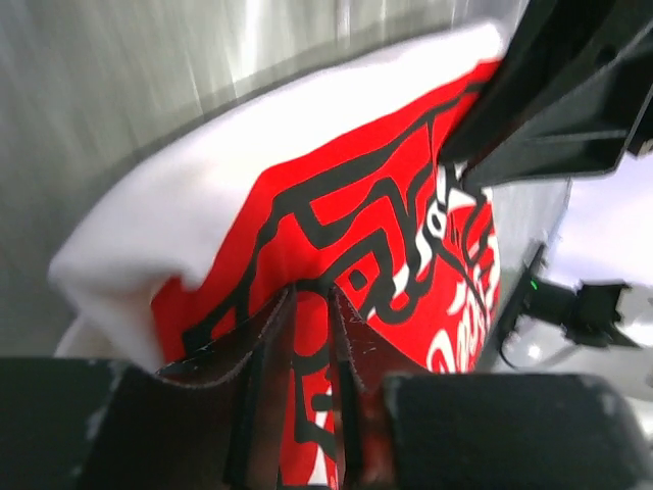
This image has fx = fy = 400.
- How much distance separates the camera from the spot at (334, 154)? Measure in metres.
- It's roughly 0.148 metres from the lens.
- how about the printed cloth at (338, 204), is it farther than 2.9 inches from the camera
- Yes
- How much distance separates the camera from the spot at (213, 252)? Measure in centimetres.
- Maybe 11.1 centimetres.
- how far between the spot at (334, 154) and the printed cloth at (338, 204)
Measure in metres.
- They're about 0.020 metres apart.
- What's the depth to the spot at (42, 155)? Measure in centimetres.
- 8.3 centimetres.
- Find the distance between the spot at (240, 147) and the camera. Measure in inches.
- 4.5 inches.
